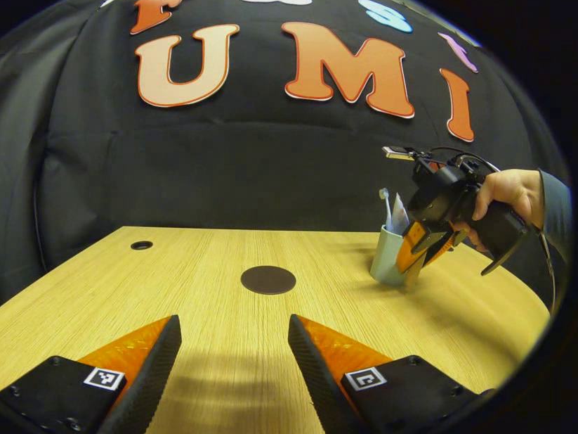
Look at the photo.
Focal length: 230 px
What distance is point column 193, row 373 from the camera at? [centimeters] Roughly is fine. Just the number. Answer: 17
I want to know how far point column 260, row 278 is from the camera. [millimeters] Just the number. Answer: 402
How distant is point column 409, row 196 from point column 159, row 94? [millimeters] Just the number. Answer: 832
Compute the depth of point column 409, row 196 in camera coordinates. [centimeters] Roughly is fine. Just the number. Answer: 69
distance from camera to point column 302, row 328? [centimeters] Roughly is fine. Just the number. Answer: 12
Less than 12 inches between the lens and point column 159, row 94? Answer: Nope.
